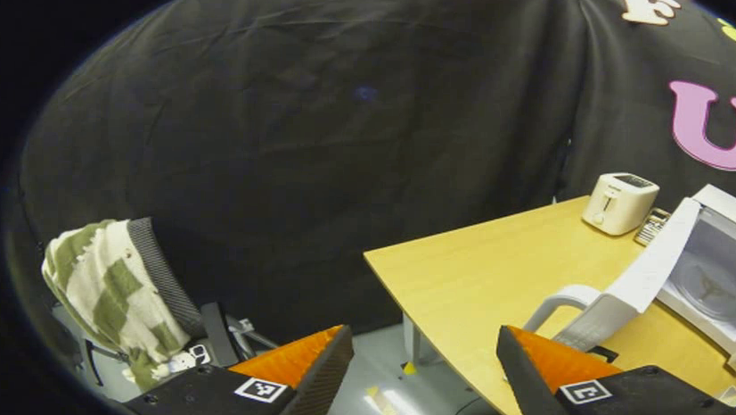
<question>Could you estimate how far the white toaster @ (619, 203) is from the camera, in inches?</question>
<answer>About 17.5 inches from the camera.</answer>
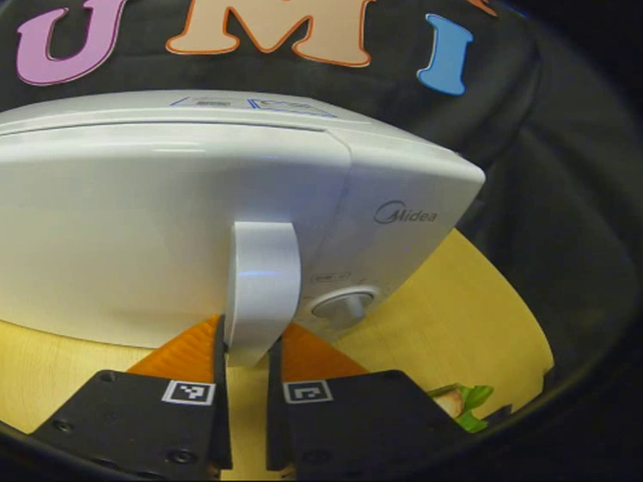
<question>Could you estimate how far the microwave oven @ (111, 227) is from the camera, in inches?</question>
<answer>About 3.2 inches from the camera.</answer>
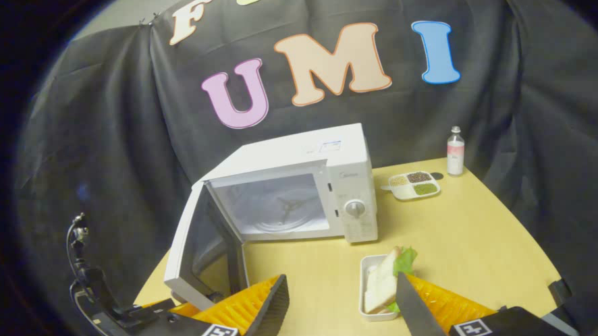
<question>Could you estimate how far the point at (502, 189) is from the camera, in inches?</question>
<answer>About 27.0 inches from the camera.</answer>
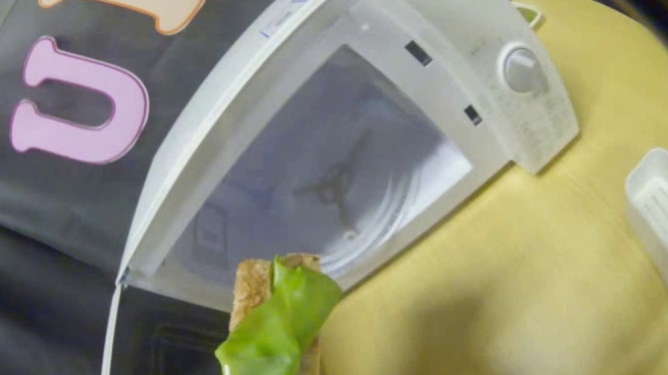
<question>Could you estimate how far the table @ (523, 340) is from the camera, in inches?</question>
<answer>About 8.1 inches from the camera.</answer>
